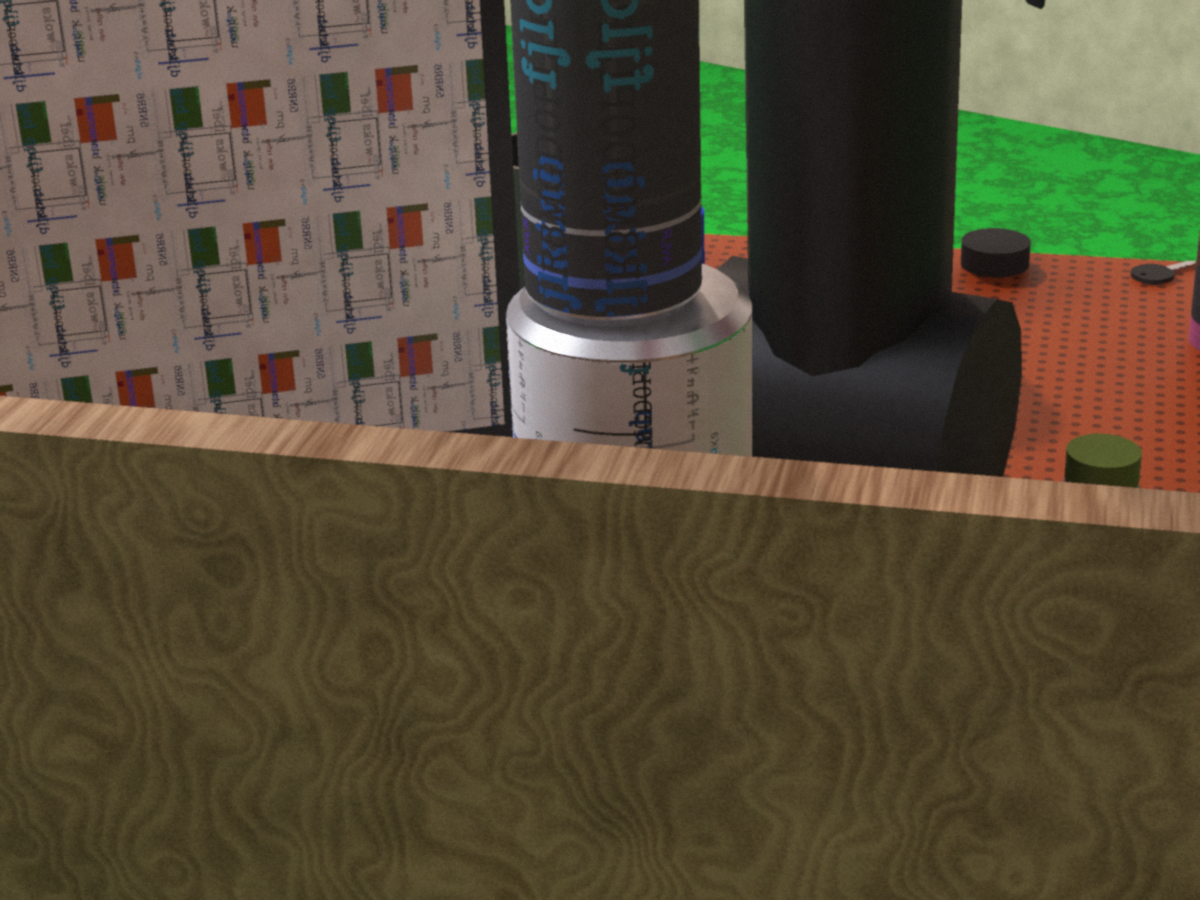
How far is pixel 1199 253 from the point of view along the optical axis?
117.6 centimetres

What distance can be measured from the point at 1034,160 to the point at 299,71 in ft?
10.263

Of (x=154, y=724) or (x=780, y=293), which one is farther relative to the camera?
(x=780, y=293)

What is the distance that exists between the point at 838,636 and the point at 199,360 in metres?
0.334

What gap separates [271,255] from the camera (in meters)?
0.777

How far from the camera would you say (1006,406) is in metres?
0.888

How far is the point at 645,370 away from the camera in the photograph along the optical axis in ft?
2.015

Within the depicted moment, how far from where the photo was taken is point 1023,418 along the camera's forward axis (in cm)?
112.5

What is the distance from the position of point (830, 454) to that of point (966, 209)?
9.114ft

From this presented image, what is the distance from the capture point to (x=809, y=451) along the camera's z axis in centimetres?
83.9

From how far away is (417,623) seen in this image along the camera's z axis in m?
0.569

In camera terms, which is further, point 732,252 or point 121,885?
point 732,252

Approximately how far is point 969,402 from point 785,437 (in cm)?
7.3

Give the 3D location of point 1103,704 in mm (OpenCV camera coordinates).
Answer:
(125, 63, 531)

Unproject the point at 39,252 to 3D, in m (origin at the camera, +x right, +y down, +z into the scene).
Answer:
(-0.199, -0.070, 0.758)

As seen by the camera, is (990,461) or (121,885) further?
(990,461)

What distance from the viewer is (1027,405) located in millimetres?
1138

